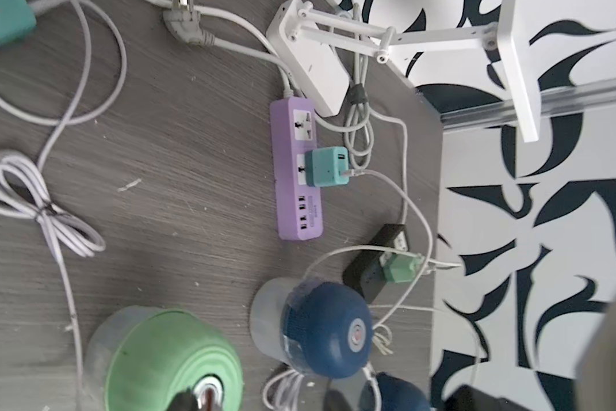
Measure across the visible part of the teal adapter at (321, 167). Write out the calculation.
Physical size: about 4.8 cm
Edge pixels: (305, 169), (348, 165)
Size in pixels = sqrt((348 - 305)^2 + (169 - 165)^2) = 43 px
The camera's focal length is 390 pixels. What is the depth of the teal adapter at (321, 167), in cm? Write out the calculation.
Distance = focal length * physical size / size in pixels = 390 * 4.8 / 43 = 43.5 cm
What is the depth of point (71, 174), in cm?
30.6
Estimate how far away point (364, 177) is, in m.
0.610
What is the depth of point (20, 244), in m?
0.279
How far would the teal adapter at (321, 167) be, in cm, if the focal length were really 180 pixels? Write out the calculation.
Distance = focal length * physical size / size in pixels = 180 * 4.8 / 43 = 20.1 cm
